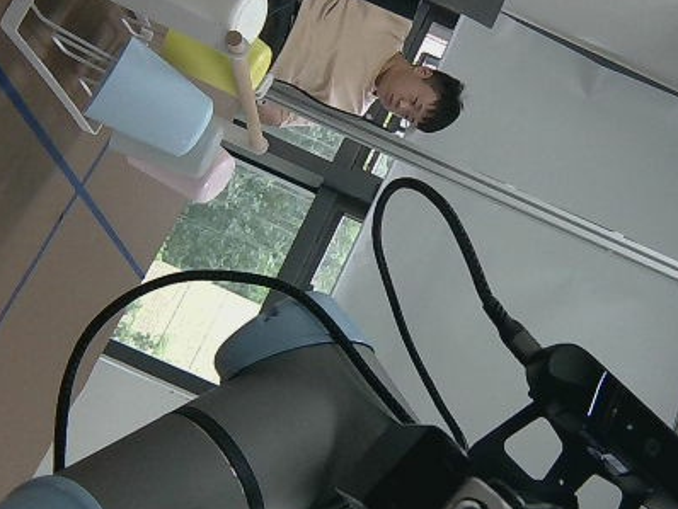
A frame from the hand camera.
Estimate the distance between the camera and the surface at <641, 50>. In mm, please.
2766mm.

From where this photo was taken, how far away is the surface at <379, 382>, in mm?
454mm.

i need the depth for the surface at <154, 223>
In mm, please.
1228mm.

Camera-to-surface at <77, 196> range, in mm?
918mm.

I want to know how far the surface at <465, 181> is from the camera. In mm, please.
1358mm.

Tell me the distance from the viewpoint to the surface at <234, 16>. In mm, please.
664mm.

